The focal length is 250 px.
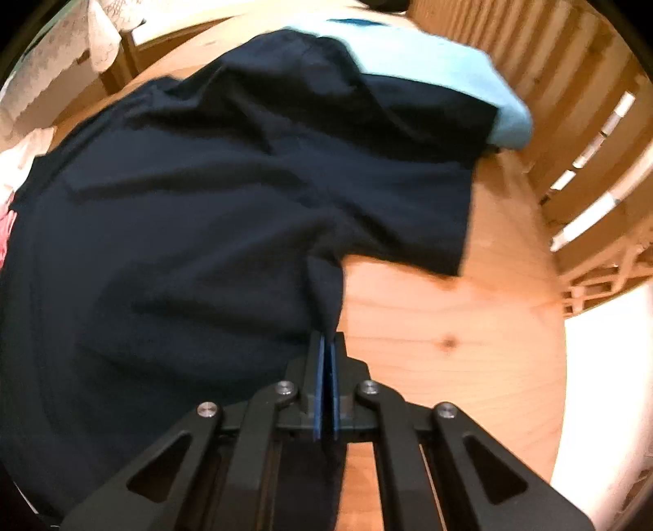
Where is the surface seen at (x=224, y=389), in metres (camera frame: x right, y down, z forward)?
(-0.058, 0.066, 0.125)

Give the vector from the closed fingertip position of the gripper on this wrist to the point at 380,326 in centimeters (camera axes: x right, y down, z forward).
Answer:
(3.0, -0.7, 0.9)

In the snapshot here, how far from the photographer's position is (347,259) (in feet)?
0.506

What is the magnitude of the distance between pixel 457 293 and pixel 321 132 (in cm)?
16.5

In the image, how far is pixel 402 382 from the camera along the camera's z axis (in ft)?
0.415

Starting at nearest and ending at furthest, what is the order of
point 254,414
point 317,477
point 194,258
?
1. point 254,414
2. point 317,477
3. point 194,258

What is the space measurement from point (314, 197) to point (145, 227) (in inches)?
5.22

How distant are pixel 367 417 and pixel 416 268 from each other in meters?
0.107

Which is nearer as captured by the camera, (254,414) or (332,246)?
(254,414)

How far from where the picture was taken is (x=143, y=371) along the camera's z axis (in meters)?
0.121

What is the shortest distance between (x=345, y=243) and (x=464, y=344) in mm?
99

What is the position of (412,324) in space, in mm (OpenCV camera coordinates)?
(51, 30, 139)

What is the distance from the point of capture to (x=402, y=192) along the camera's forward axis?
0.573ft

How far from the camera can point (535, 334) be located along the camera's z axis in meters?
0.138

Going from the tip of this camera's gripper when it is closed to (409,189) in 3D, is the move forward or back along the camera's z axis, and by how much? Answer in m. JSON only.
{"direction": "forward", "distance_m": 0.047}

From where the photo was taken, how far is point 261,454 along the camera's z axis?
5.0 cm

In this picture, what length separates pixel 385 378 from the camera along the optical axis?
0.419ft

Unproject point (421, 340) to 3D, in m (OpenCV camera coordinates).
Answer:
(0.056, 0.039, 0.136)

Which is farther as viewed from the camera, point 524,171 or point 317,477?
point 524,171

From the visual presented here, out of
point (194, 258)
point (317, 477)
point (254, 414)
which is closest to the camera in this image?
point (254, 414)

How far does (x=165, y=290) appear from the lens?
13.7 cm

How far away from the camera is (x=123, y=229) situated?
0.508 ft

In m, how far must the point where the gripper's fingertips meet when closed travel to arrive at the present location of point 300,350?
0.017

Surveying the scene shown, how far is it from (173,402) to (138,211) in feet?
0.494

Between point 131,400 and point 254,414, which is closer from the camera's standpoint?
point 254,414

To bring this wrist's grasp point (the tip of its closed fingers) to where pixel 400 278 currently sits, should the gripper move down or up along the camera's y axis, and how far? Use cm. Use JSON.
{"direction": "up", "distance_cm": 3.3}

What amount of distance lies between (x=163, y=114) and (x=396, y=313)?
0.962 feet
